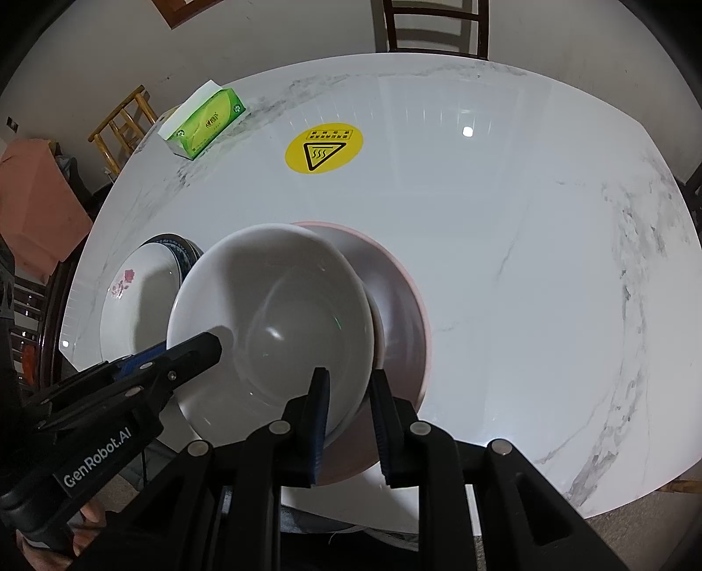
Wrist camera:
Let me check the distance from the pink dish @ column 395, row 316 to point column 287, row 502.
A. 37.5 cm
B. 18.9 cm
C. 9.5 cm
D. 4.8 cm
B. 18.9 cm

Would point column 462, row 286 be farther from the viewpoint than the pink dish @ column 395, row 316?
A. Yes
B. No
A. Yes

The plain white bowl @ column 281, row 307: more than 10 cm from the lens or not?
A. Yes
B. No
A. Yes

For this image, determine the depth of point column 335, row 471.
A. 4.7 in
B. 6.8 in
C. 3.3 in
A. 4.7 in

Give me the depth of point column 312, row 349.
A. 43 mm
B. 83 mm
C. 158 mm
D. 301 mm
C. 158 mm

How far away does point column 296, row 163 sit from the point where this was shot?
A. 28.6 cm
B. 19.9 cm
A. 28.6 cm

